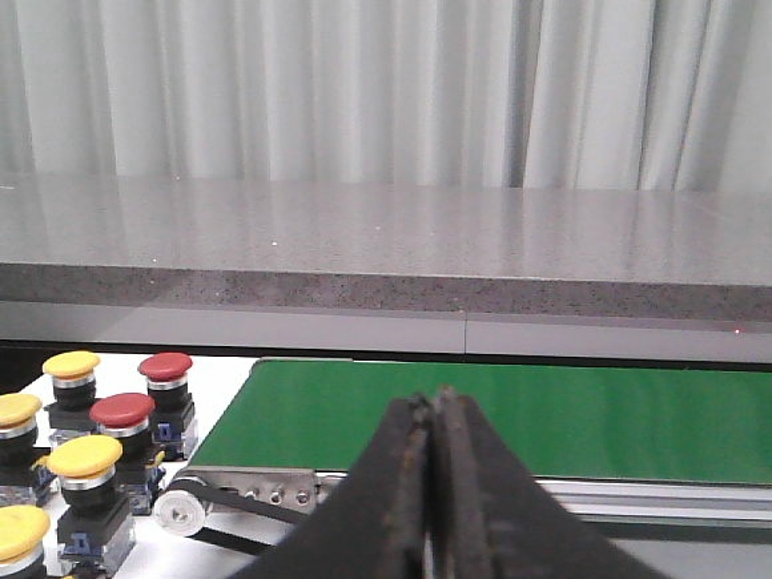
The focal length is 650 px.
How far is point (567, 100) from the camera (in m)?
1.21
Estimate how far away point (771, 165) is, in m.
1.24
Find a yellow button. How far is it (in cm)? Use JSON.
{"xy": [85, 457], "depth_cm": 36.9}
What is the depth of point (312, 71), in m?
1.19
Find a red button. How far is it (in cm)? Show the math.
Location: (165, 366)
Opposite edges: (139, 368), (189, 368)
Size in the image = 189 - 139 = 50 px
True size ≈ 3.5 cm
Depth = focal length · true size / size in the image = 650 · 3.5 / 50 = 45.5 cm
